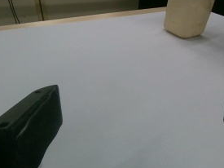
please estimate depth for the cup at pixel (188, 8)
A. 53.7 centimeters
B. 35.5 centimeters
B
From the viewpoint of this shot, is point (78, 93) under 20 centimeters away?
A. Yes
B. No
B
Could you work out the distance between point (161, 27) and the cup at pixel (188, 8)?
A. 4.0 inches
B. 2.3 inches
A
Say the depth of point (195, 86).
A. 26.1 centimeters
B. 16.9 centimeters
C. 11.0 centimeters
A
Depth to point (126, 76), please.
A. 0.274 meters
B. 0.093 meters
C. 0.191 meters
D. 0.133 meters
A
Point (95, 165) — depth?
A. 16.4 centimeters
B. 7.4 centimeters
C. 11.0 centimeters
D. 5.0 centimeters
A
